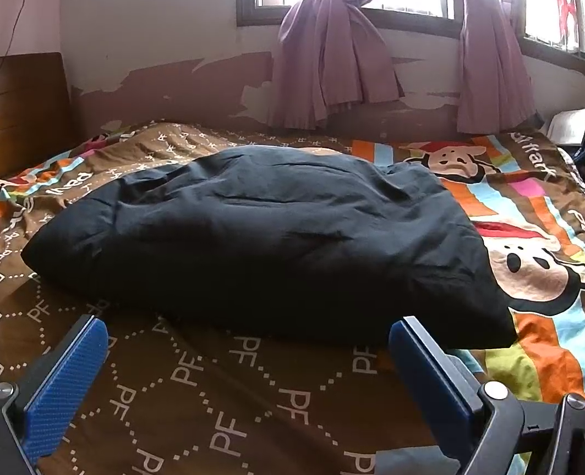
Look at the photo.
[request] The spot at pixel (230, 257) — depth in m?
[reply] roughly 0.277 m
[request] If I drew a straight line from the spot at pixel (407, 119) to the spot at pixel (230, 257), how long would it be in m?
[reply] roughly 1.146 m
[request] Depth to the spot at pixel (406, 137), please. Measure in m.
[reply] roughly 1.221 m
